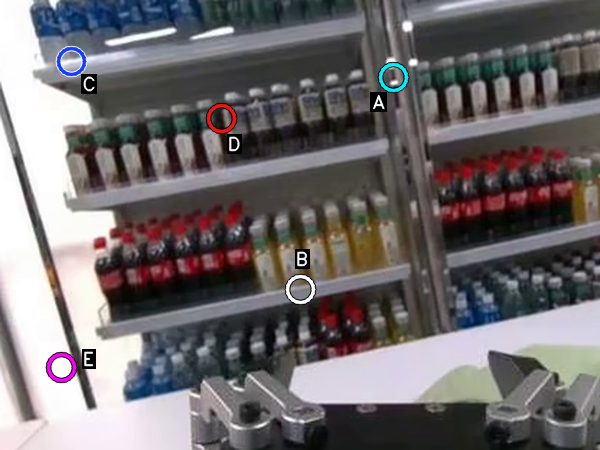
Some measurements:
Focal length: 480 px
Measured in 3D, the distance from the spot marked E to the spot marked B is 1.31 m.
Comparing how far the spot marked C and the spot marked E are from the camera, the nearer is the spot marked C.
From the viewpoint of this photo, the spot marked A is 1.20 m away.
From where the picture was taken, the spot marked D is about 1.36 m away.
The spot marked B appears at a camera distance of 1.34 m.
